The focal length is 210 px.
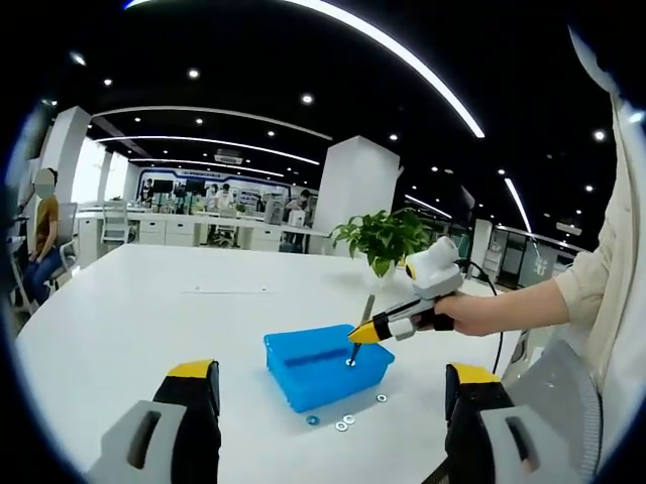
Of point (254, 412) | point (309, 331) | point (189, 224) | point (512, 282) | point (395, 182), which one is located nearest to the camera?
point (254, 412)

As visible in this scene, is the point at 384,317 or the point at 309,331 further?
the point at 309,331

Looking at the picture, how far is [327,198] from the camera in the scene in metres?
3.350

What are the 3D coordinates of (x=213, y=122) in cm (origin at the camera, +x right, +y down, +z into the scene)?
(-237.3, -270.7, 296.5)

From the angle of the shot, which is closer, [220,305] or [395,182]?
[220,305]

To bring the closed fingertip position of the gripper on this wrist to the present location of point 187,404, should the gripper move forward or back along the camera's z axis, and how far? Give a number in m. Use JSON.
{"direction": "back", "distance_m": 0.064}

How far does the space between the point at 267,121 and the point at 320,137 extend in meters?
1.067

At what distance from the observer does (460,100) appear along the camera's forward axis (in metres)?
1.371

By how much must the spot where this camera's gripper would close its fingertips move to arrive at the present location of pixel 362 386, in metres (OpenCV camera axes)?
(0.036, 0.123, 0.154)

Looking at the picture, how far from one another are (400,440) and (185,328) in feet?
1.287

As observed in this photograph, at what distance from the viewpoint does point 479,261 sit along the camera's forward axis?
15.742 feet

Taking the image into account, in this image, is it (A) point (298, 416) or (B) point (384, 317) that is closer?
(A) point (298, 416)

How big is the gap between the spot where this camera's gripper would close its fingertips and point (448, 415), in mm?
69

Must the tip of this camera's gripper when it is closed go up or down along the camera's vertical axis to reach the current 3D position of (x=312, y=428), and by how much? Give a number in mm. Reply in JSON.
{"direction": "down", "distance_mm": 137}

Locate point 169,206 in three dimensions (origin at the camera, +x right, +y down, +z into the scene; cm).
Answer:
(-379.1, -126.7, 362.7)

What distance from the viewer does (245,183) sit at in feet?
15.892

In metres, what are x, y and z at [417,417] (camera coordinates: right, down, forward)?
(0.113, 0.217, 0.221)

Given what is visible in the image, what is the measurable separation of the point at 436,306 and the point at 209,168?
596.1 cm

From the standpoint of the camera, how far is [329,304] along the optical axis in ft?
1.936

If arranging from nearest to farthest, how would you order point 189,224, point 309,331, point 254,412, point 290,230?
1. point 254,412
2. point 309,331
3. point 189,224
4. point 290,230

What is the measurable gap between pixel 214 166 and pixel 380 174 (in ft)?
13.854

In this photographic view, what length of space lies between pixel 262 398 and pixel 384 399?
0.170m

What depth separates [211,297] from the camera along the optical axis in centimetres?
46.0

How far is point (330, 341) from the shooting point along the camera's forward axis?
1.154 feet

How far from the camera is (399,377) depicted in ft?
1.026

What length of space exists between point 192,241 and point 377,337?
247.3 cm

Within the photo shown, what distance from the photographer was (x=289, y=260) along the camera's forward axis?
3.367ft
